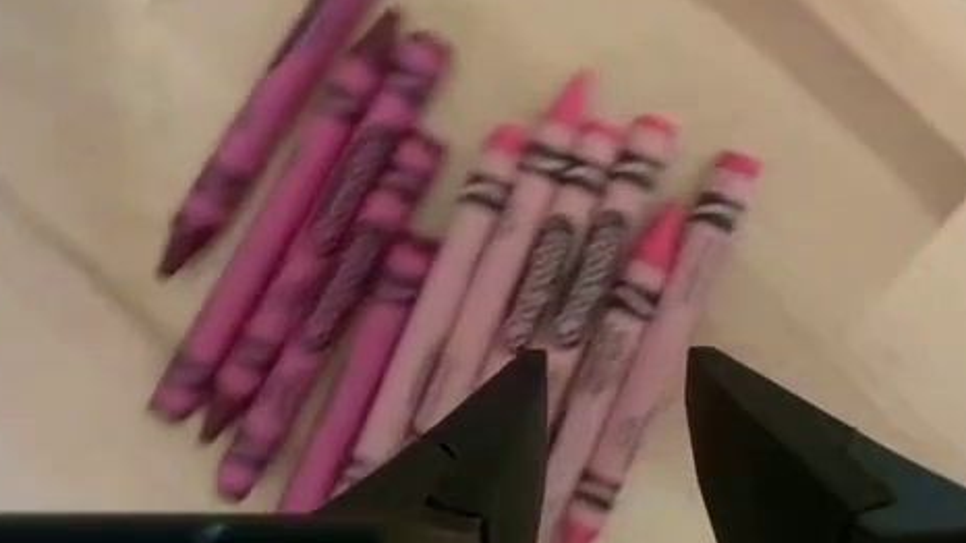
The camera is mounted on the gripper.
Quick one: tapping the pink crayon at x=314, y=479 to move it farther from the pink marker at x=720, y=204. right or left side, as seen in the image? right
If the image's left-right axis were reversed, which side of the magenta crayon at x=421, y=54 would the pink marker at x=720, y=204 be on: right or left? left
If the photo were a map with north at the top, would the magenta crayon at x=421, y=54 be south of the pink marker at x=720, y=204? no
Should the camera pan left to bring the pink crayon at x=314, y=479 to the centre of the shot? yes
